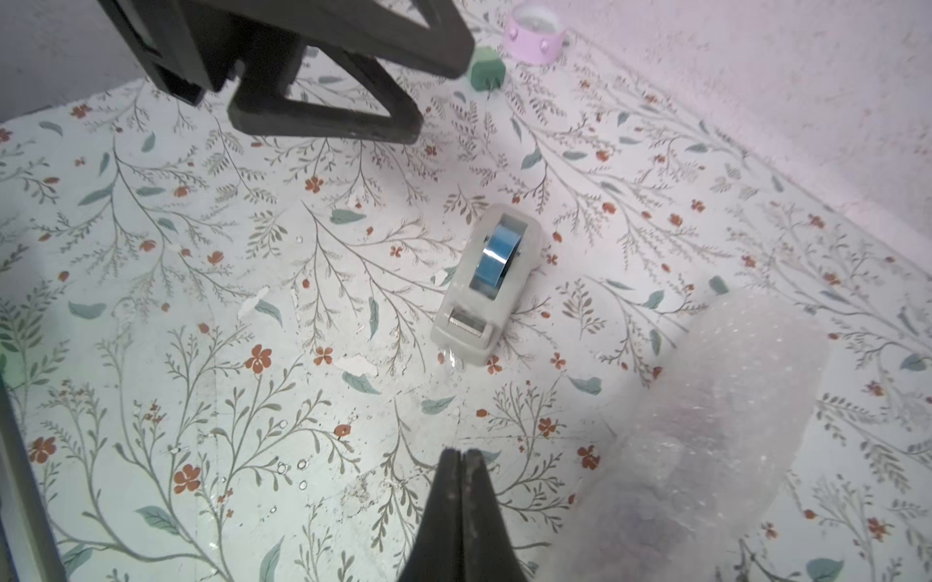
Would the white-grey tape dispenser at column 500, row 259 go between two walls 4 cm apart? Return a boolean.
false
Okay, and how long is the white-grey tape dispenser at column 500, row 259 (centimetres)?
12.0 cm or so.
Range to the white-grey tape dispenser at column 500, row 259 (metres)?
0.240 m.
